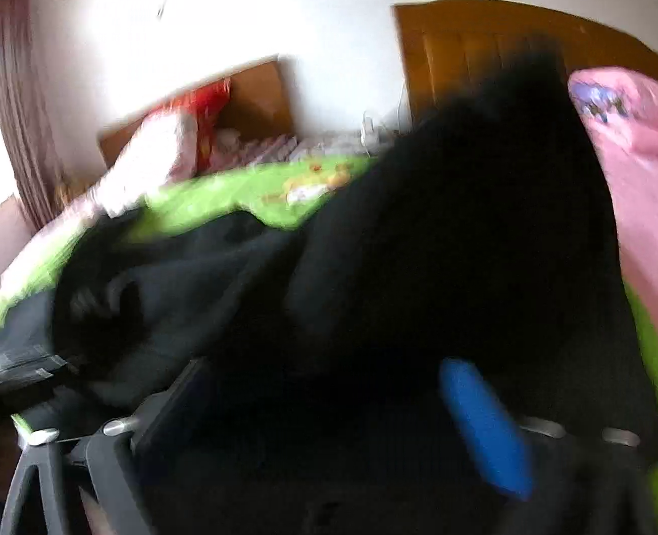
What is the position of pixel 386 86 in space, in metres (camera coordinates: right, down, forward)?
(0.278, -0.893, 1.339)

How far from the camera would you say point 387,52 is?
4.042ft

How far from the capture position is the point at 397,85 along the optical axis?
52.20 inches

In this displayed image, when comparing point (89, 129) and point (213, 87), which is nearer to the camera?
point (213, 87)

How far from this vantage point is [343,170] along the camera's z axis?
0.461m

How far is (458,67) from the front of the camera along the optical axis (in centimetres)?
108.6

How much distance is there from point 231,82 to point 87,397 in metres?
1.669

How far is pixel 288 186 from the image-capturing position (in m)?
0.448

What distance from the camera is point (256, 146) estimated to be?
1.487 meters

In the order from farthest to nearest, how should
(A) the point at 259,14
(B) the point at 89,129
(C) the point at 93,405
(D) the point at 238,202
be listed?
(B) the point at 89,129
(A) the point at 259,14
(D) the point at 238,202
(C) the point at 93,405

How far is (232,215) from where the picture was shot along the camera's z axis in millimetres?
325

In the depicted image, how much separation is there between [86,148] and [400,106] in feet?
7.361

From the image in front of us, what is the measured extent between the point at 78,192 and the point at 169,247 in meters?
2.045

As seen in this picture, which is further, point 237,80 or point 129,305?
point 237,80

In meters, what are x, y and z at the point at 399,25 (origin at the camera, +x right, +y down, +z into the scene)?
(0.312, -1.093, 1.065)

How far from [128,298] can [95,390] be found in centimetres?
9.0

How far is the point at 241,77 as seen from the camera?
4.495 ft

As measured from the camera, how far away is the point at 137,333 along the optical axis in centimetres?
21.0

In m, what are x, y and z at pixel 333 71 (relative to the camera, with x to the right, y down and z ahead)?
(0.018, -0.975, 1.335)

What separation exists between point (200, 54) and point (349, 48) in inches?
32.36

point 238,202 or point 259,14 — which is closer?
point 238,202

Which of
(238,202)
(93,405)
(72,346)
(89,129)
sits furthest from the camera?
(89,129)

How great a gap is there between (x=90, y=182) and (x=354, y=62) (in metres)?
1.915
